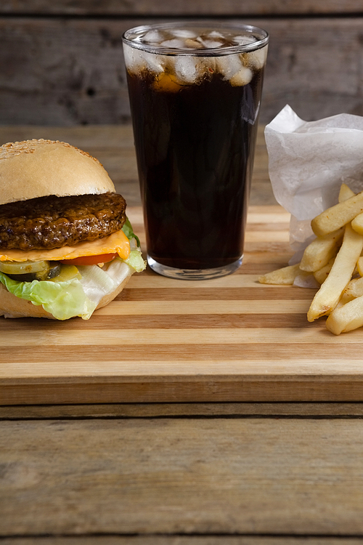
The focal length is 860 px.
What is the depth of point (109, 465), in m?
0.406
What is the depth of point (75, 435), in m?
0.424
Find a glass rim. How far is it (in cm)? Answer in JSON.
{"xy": [196, 51], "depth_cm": 48.8}
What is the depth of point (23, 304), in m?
0.494
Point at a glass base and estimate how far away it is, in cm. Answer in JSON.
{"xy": [193, 271], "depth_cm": 55.3}
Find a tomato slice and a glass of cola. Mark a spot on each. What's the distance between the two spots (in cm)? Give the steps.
Tomato slice: pixel (89, 259), depth ≈ 50.6 cm
Glass of cola: pixel (194, 141), depth ≈ 51.0 cm
Gap in the image plane ≈ 9.4 cm
Depth gap = 51.0 − 50.6 = 0.4 cm
Distance = √(gap in the image plane² + depth gap²) = √(9.4² + 0.4²) = 9.4 cm
